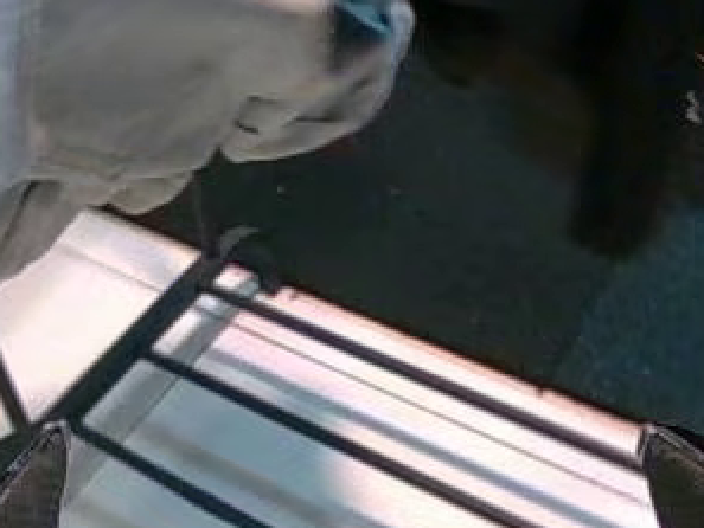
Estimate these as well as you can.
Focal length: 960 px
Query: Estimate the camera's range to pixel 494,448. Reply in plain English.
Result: I'd estimate 35.1 inches.
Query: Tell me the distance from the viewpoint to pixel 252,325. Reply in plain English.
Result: Roughly 39.6 inches from the viewpoint.
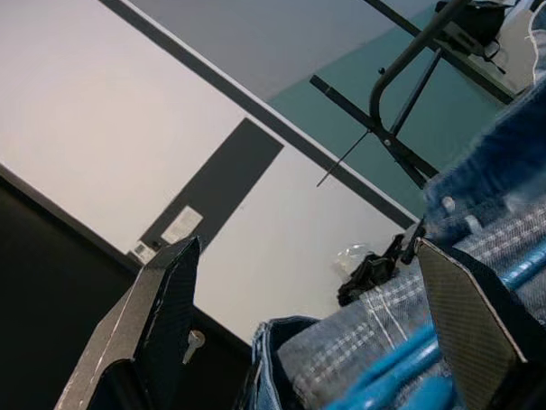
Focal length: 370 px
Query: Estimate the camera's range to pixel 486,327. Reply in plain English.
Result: I'd estimate 3.0 inches.
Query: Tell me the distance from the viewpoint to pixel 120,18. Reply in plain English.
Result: Roughly 61.1 inches from the viewpoint.
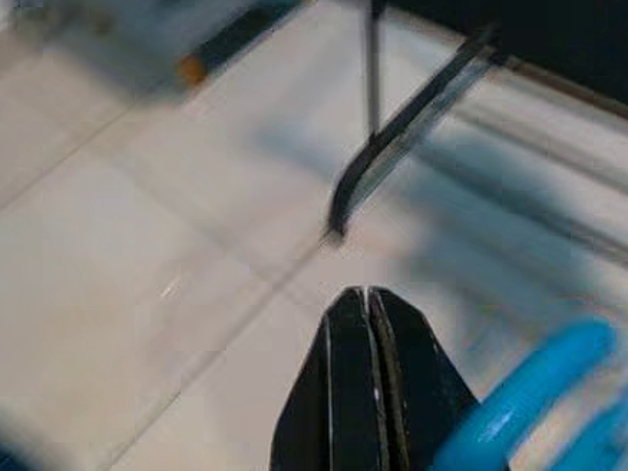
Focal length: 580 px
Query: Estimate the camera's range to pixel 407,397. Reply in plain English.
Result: I'd estimate 3.0 inches.
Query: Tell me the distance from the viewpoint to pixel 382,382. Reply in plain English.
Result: Roughly 3.2 inches from the viewpoint.
